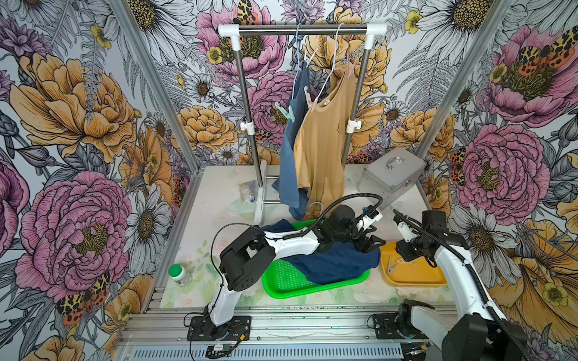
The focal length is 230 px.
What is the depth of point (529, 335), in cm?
66.1
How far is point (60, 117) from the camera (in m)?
0.550
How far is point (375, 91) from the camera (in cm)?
95.8
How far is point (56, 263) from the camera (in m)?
0.543
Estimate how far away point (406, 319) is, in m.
0.670
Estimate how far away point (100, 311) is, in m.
0.662
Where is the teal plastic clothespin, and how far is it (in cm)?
(289, 114), 63.0 cm
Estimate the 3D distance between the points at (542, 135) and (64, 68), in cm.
124.9
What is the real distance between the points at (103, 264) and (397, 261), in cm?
98.7
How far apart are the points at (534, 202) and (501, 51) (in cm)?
49.8
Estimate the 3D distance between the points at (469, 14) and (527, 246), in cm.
76.0
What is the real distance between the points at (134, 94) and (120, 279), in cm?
62.8
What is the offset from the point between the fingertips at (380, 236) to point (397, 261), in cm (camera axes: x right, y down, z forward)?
10.2, 11.9, 9.9
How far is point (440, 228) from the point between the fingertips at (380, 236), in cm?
19.5
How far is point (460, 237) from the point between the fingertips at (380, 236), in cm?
25.1
